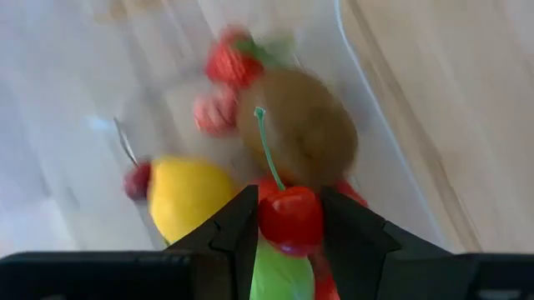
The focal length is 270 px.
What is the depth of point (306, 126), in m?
0.11
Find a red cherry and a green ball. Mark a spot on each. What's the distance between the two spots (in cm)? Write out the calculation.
Red cherry: pixel (289, 209), depth ≈ 9.1 cm
Green ball: pixel (282, 276), depth ≈ 11.8 cm
Offset across the image ≈ 3.5 cm
Depth offset = 11.8 − 9.1 = 2.7 cm
Straight-line distance = √(offset across the image² + depth offset²) = √(3.5² + 2.7²) = 4.4 cm
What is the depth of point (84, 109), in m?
0.16
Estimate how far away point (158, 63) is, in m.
0.16
